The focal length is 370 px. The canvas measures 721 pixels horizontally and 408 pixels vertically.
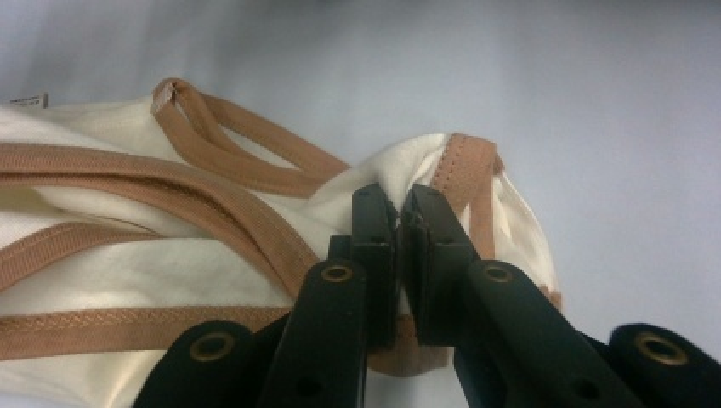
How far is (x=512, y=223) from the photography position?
125mm

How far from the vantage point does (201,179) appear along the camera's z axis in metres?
0.132

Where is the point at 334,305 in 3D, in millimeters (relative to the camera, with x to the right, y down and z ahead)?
(-5, 17, 63)

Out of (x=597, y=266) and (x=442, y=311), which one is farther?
(x=597, y=266)

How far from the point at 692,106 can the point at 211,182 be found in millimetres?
184

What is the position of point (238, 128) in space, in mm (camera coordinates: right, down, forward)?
(-53, -33, 160)

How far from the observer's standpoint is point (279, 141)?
0.512 feet

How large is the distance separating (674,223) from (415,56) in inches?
4.62

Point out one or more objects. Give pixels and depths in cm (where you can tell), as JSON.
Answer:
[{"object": "narrow loop strap", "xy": [228, 136], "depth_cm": 15.8}, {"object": "small label", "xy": [31, 99], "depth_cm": 18.0}, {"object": "stitched tan band", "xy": [463, 165]}]

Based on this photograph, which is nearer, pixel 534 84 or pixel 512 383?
pixel 512 383

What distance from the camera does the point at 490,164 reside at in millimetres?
126

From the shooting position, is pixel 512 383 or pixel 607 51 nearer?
pixel 512 383

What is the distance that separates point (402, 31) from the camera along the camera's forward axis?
0.165m

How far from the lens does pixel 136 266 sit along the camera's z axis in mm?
124

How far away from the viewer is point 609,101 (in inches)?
5.73

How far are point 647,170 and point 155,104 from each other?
7.99 inches

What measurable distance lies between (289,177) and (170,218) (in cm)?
4.7

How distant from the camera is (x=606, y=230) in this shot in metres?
0.133
